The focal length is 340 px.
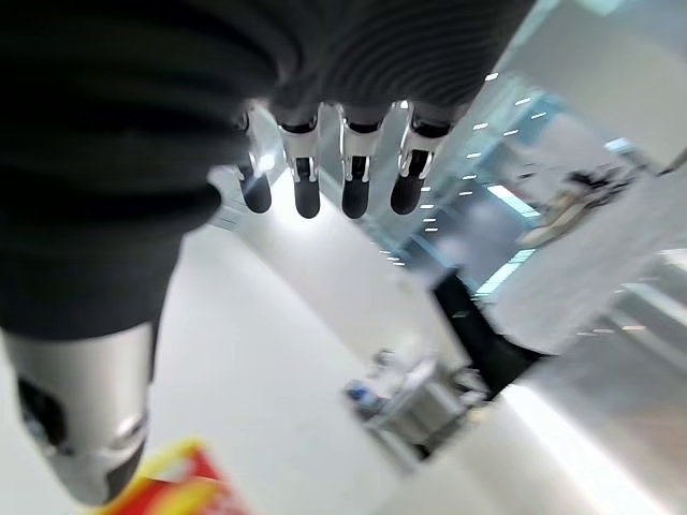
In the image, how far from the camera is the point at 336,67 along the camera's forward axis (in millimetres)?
81

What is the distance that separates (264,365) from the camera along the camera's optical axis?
1682 mm

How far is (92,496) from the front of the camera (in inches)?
2.82

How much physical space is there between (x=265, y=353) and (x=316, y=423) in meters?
0.428

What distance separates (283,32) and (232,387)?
1535mm

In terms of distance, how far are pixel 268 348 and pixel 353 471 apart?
0.712 meters

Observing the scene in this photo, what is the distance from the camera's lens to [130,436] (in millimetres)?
68

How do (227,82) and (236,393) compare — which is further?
(236,393)

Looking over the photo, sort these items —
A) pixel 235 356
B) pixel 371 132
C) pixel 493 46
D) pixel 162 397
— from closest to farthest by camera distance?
pixel 493 46 < pixel 371 132 < pixel 162 397 < pixel 235 356

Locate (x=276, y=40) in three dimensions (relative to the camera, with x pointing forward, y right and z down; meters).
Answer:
(0.054, -0.008, -0.037)

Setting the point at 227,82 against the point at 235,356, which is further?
the point at 235,356

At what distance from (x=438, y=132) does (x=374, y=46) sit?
0.076 meters

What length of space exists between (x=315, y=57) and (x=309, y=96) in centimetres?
2.9

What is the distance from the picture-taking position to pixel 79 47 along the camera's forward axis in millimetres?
41

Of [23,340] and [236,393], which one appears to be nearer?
[23,340]

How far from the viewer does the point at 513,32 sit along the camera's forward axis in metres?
0.079

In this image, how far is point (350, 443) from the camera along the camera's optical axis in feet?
5.358

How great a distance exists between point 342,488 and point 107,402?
1.578 metres

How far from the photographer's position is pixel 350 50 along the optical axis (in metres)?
0.076

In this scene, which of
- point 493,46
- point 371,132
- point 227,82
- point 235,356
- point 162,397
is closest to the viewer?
point 227,82

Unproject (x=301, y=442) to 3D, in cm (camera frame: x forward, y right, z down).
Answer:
(144.4, -11.1, 71.8)

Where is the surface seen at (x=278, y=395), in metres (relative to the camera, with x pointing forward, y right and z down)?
(1.581, -0.227, 0.567)

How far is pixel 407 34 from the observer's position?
7.3 centimetres
